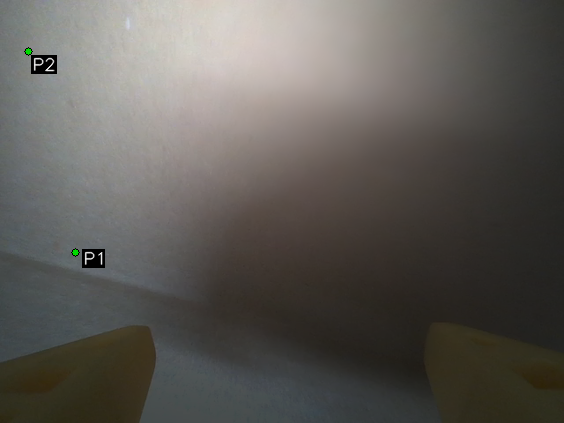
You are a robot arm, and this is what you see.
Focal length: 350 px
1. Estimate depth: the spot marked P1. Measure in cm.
12.7
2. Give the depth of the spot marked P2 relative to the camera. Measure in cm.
13.3
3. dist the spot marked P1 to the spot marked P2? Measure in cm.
8.0
